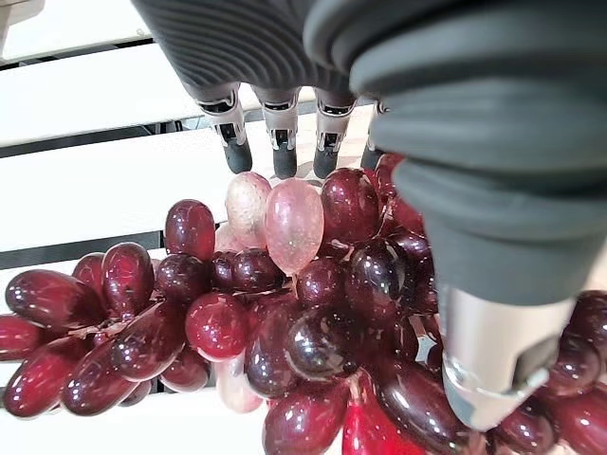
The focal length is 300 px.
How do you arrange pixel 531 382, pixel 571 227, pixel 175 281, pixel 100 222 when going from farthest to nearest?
pixel 100 222
pixel 175 281
pixel 531 382
pixel 571 227

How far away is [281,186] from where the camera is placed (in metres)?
0.097

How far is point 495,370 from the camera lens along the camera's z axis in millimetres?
67

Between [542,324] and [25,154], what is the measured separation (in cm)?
28.7

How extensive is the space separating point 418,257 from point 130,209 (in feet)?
0.569

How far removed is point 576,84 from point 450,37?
1.9 centimetres

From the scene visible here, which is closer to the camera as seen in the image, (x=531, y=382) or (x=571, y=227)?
(x=571, y=227)

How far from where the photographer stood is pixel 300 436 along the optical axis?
7.9cm

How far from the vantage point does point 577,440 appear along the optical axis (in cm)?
8.0

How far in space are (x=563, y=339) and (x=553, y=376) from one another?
0.011 metres

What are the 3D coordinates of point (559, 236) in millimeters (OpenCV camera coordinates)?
(40, -2, 48)

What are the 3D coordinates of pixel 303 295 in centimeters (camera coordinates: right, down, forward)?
(-0.2, 1.5, 8.7)

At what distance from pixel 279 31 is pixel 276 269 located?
0.220 ft

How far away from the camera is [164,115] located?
7.70 inches

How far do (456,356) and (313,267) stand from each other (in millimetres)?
43

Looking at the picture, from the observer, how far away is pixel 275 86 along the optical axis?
76mm

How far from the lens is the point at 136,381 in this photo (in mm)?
95

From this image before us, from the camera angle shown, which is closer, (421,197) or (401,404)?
(421,197)

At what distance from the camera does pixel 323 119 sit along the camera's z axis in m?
0.135

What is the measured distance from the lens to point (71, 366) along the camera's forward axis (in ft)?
0.322

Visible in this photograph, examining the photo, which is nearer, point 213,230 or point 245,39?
point 245,39

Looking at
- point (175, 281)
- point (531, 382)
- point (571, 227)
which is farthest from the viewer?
point (175, 281)

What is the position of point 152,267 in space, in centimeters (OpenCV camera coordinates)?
(-5.8, 0.8, 11.0)
